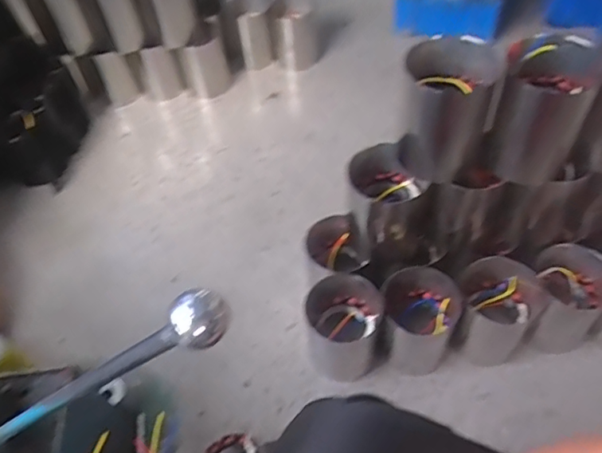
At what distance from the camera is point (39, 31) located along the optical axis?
51.01 inches

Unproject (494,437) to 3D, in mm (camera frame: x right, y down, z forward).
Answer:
(322, 351, 884)

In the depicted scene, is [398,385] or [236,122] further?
[236,122]

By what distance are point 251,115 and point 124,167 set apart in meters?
0.41

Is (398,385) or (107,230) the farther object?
(107,230)

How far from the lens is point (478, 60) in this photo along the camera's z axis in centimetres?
67.5

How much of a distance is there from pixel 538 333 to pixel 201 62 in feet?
3.27

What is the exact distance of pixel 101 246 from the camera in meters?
1.09

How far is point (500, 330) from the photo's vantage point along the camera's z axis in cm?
83.7

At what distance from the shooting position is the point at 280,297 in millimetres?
1001

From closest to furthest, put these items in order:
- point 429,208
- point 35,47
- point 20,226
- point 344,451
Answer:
point 344,451 < point 429,208 < point 20,226 < point 35,47

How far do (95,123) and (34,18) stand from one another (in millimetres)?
275

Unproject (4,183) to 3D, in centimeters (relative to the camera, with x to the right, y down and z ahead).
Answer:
(-65.4, -9.4, 116.9)

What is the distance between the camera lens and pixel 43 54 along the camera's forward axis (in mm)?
1329

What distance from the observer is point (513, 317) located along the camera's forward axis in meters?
0.92

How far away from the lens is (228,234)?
1.12 m

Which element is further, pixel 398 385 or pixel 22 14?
pixel 22 14

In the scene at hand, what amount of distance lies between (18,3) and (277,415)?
111.1 centimetres

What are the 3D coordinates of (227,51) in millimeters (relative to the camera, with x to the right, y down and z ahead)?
(-205, -487, 1477)

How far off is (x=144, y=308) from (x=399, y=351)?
0.48 m

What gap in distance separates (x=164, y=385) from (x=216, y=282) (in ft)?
0.70

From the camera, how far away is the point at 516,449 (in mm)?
879

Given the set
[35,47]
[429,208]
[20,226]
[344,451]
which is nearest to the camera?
[344,451]
